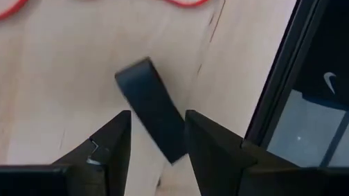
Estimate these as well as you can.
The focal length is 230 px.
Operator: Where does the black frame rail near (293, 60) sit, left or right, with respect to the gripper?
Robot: right
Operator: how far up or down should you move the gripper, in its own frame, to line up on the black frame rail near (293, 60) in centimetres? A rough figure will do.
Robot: up: 2 centimetres
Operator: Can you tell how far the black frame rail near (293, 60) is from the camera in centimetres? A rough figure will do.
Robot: 13 centimetres
